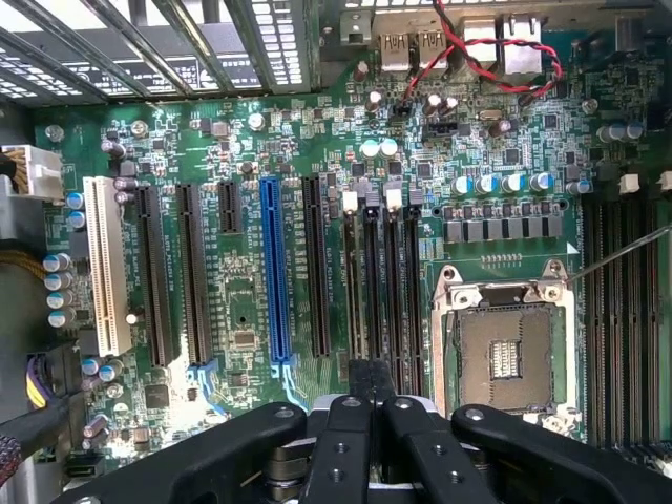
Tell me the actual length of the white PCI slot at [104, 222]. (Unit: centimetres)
8.5 cm
